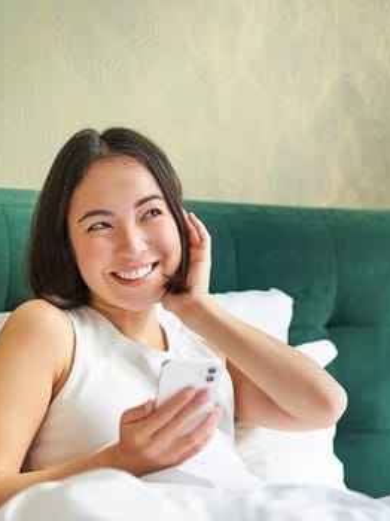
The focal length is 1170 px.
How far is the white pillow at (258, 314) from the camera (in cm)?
197.8
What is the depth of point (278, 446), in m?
1.757
